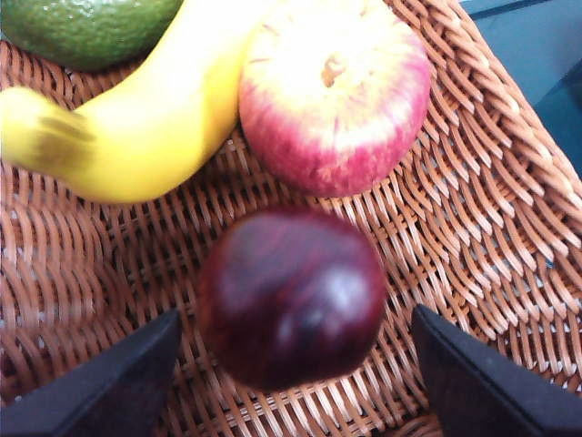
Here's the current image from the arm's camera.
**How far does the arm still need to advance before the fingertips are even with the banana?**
2.3 cm

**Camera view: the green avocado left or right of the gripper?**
left

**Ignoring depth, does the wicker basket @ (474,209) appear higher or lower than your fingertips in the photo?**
higher

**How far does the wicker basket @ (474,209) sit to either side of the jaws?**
right: 6.9 cm

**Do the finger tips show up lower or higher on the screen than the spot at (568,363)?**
higher

